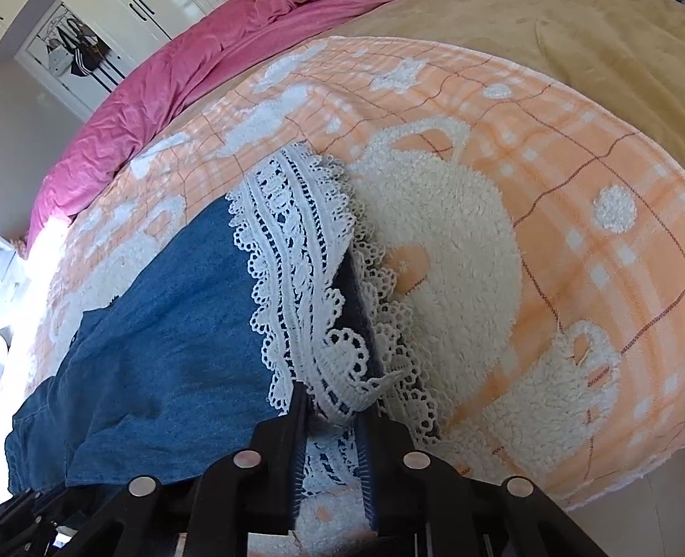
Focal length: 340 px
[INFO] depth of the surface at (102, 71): 87.7 in
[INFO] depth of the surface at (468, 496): 2.4 in
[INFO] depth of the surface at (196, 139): 18.3 in
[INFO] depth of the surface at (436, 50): 11.4 in
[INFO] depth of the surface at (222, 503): 2.2 in
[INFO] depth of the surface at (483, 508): 2.4 in
